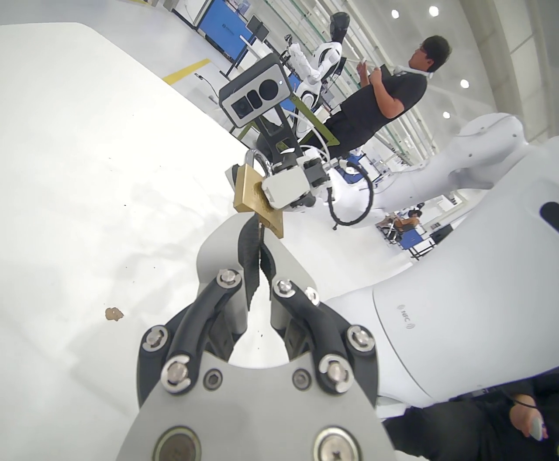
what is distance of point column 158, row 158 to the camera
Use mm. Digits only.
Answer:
334
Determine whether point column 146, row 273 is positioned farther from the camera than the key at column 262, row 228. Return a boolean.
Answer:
true
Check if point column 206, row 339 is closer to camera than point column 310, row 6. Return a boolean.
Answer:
true
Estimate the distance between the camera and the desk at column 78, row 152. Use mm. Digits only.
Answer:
238
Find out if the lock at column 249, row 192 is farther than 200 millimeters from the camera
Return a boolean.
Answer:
false
